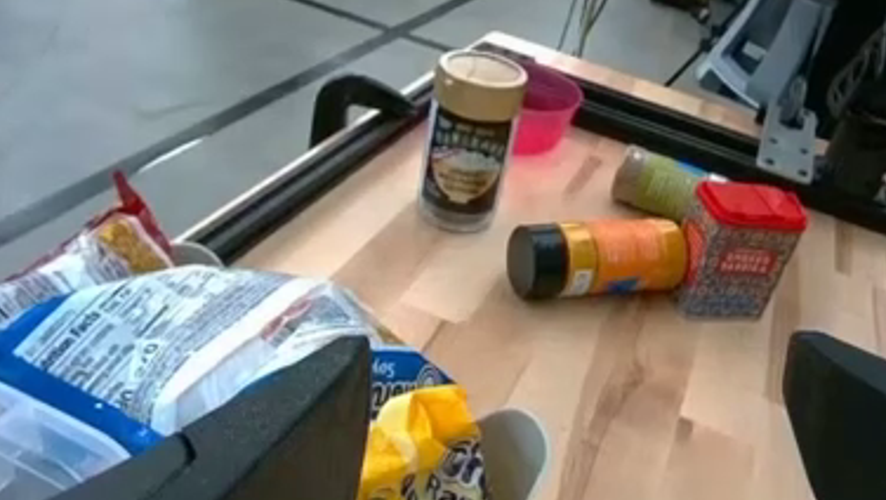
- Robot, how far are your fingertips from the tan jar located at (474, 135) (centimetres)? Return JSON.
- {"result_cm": 39.0}
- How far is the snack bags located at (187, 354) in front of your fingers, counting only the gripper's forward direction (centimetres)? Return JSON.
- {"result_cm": 11.7}
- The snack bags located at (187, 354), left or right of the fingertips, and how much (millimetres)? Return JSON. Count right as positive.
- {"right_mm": -113}
